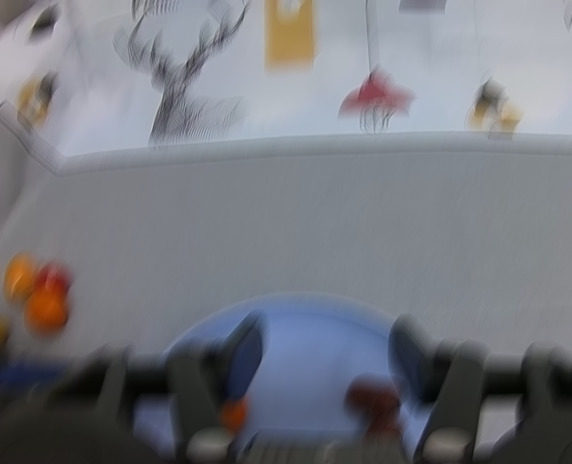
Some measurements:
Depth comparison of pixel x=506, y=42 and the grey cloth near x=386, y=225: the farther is pixel x=506, y=42.
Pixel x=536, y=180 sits 330 millimetres from the camera.
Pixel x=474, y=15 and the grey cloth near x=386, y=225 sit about 306 millimetres from each other.
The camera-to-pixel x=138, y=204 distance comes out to 394 millimetres.
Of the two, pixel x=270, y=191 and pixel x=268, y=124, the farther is pixel x=268, y=124.
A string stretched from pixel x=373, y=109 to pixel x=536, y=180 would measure 192 millimetres.
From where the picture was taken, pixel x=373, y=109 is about 425 millimetres away.
